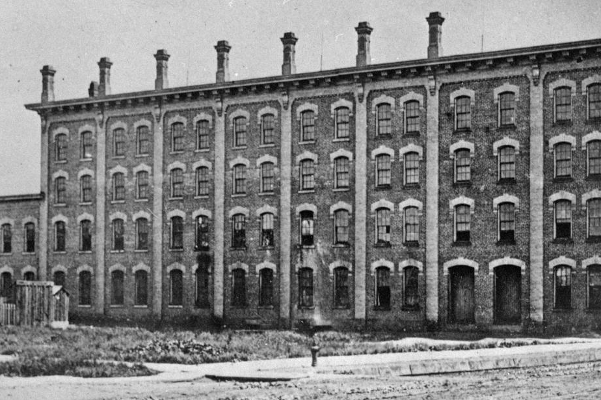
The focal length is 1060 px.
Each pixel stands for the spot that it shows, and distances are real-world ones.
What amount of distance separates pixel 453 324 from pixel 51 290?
14.6 metres

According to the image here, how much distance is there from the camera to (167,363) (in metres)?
22.5

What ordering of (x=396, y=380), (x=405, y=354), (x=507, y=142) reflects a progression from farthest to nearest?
(x=507, y=142) > (x=405, y=354) > (x=396, y=380)

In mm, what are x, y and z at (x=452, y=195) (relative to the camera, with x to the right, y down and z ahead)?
(5728, -158, 39863)

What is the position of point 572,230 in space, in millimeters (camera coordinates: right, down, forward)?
(9665, 1104, 37476)

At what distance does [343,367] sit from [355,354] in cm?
435

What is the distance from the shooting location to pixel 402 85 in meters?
40.9

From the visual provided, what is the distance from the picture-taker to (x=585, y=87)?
3723 cm

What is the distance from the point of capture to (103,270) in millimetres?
48415

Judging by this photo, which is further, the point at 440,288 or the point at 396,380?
the point at 440,288

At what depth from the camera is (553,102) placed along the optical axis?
124 feet

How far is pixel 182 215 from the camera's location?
46540 mm

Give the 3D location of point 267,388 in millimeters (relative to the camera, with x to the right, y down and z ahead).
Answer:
(-564, 3197, 18203)

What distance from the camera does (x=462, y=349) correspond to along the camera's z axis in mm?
29401

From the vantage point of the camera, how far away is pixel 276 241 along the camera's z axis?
1735 inches

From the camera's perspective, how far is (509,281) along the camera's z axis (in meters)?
38.8

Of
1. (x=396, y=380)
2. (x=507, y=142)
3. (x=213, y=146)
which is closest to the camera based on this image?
(x=396, y=380)

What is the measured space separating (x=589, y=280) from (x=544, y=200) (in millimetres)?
3236

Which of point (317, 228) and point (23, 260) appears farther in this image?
point (23, 260)

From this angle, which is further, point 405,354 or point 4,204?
point 4,204

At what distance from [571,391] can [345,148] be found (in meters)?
24.7

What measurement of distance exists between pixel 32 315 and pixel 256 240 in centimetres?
1153

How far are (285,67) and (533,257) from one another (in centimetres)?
1305
